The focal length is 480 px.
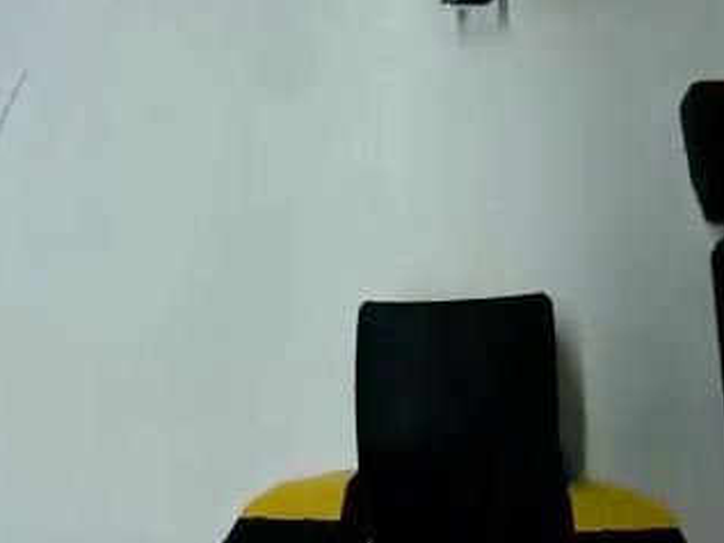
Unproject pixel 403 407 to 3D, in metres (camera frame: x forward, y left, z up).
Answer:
(0.111, -0.009, -0.032)

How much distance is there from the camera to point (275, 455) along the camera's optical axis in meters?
0.150

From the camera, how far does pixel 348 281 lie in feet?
0.528

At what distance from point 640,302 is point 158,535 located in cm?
19.0

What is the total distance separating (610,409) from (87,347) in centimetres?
20.8

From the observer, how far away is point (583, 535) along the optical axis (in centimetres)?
7.2

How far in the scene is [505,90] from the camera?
0.165 m

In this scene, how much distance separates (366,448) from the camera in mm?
112

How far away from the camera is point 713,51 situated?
5.62 inches

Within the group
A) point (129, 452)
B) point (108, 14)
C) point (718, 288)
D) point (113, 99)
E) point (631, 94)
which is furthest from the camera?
point (108, 14)

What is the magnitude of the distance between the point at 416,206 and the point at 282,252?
0.051 m

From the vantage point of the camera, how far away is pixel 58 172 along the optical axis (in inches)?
9.57

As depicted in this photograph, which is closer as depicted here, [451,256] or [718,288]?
[718,288]

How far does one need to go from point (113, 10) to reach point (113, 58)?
7.3 cm

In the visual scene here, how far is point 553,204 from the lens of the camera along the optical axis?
0.480 feet

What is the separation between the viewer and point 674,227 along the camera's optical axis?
0.130 metres

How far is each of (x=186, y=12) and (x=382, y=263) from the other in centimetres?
21.6

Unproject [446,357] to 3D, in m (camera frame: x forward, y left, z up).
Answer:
(0.111, -0.019, -0.020)

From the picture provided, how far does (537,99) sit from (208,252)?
138mm

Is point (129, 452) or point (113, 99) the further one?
point (113, 99)

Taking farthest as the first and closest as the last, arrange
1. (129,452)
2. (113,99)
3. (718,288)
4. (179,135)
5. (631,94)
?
(113,99)
(179,135)
(129,452)
(631,94)
(718,288)

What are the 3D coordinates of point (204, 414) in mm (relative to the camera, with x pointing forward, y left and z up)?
(163, 58, -51)

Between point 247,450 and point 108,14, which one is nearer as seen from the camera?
point 247,450
